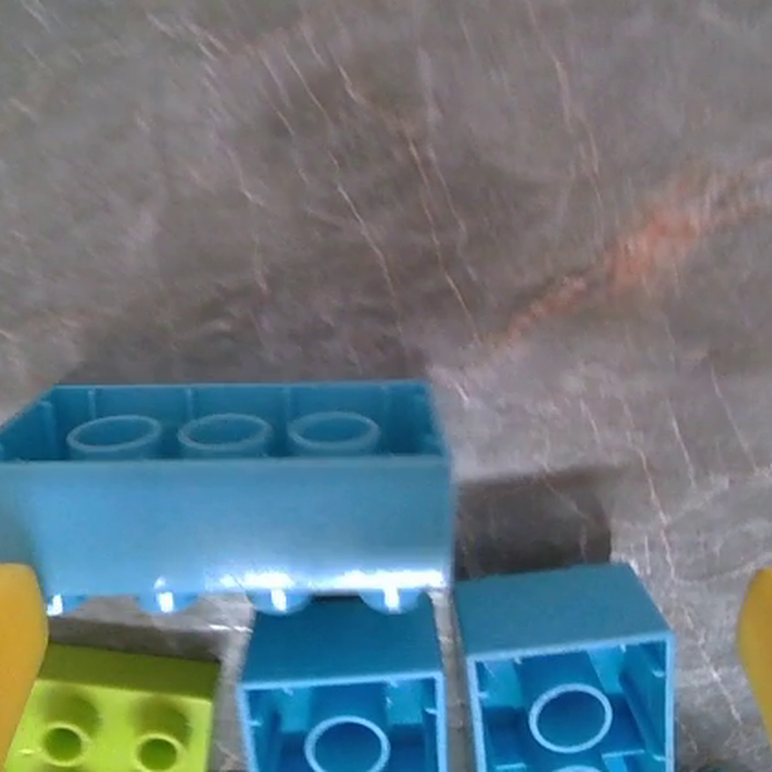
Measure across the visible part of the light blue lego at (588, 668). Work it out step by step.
Physical size ≈ 3.2 cm
Edge pixels: (466, 668), (672, 668)
Size in pixels = 672 - 466 = 206 px
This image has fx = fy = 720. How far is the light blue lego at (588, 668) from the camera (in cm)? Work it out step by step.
Depth = focal length * physical size / size in pixels = 720 * 3.2 / 206 = 11.2 cm
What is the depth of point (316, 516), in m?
0.093
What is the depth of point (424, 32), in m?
0.107
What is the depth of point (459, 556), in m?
0.130
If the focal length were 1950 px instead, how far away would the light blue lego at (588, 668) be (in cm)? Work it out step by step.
Depth = focal length * physical size / size in pixels = 1950 * 3.2 / 206 = 30.3 cm
